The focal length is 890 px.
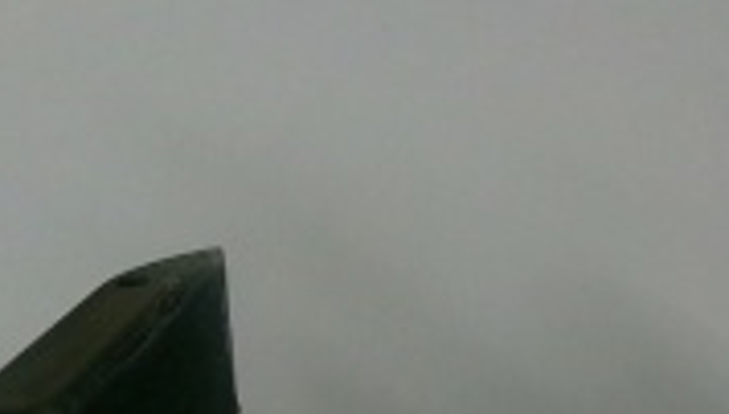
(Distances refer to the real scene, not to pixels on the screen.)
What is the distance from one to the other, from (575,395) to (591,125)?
0.073 meters

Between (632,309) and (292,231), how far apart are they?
7.7 cm

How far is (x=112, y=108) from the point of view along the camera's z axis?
0.220 metres

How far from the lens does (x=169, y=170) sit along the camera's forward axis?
8.27 inches

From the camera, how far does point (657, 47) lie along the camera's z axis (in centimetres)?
23.4

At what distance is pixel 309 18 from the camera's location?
238mm

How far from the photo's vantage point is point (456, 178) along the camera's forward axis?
0.686ft

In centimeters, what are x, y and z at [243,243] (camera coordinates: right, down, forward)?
(-2.5, 0.8, 19.9)

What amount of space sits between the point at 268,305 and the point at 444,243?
41 mm

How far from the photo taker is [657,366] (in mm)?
181

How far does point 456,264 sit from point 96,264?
0.076 meters

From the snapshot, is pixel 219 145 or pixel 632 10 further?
pixel 632 10

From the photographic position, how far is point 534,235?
0.200 meters

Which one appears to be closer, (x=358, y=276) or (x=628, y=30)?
(x=358, y=276)

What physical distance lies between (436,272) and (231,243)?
0.045m

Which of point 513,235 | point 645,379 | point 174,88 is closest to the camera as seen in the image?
point 645,379

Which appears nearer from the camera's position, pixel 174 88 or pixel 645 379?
pixel 645 379

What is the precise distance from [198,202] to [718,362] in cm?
11.9

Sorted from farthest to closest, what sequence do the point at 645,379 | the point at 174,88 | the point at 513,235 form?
the point at 174,88 > the point at 513,235 > the point at 645,379

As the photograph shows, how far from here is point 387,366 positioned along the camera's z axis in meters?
0.182

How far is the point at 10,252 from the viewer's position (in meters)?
0.197

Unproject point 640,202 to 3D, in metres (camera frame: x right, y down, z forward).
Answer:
(0.066, -0.001, 0.205)

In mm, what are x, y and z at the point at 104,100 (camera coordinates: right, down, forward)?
(-60, -25, 221)
